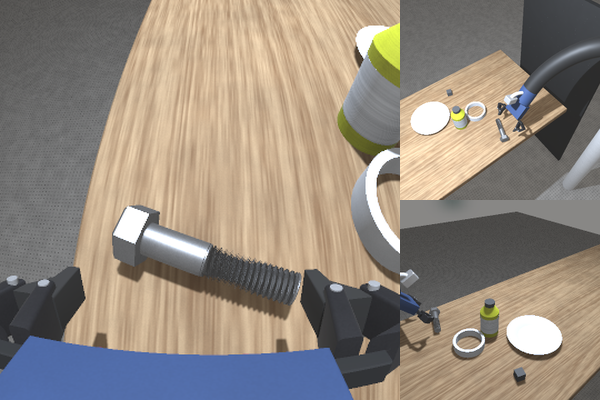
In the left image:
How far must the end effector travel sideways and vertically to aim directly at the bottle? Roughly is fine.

0.13 metres right / 0.10 metres up

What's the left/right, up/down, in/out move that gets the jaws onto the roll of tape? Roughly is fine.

0.11 metres right / 0.01 metres up / 0.05 metres forward

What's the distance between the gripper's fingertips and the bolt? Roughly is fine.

About 0.04 metres

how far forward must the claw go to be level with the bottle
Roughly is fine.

About 0.07 metres

